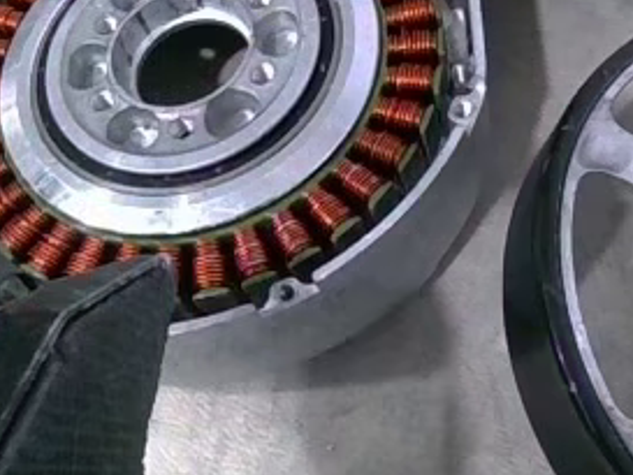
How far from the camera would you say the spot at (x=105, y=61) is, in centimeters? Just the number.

13.8

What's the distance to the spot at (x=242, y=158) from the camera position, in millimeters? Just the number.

122

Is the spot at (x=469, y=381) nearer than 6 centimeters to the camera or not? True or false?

False

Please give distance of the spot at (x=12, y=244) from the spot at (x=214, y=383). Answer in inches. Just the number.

1.3

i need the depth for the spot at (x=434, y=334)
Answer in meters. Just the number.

0.131

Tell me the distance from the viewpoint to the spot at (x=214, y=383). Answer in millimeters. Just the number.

128

